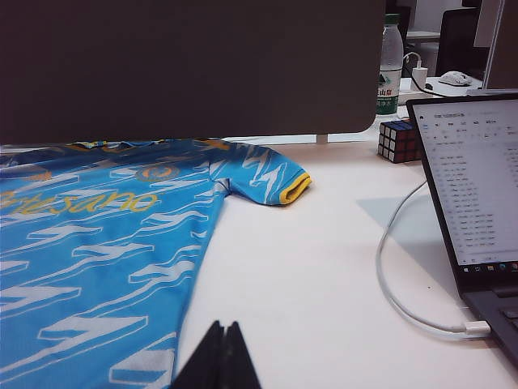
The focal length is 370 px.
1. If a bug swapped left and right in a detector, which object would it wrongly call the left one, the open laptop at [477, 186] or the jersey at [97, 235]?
the open laptop
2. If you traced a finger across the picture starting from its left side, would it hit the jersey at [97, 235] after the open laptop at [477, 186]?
no
